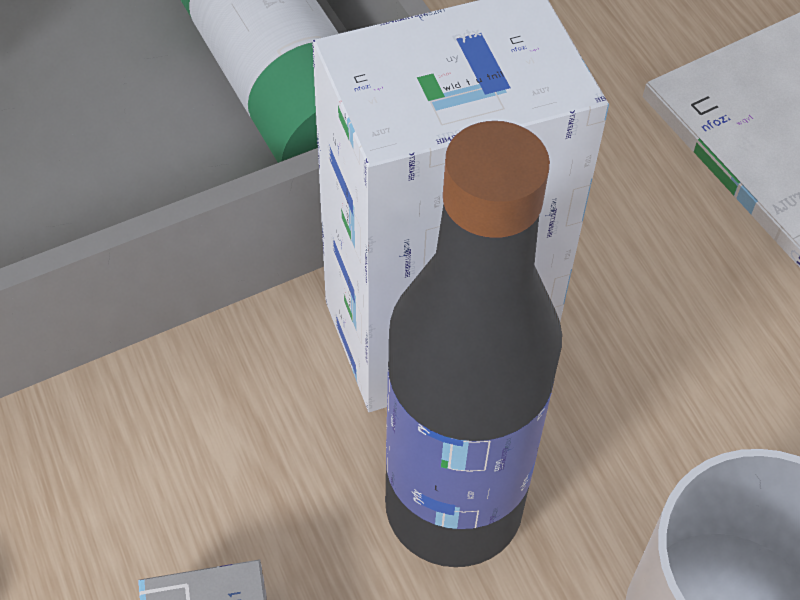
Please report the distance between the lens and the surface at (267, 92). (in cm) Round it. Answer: 63 centimetres.
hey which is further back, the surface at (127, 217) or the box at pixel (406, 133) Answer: The surface at (127, 217).
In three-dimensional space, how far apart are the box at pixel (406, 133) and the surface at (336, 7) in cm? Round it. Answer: 29 centimetres.
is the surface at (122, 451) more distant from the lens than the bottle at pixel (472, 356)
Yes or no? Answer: Yes.
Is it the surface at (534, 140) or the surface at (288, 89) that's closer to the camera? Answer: The surface at (534, 140).
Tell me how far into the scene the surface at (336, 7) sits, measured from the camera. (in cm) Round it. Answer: 72 centimetres.
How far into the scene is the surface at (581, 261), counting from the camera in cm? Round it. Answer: 64 centimetres.
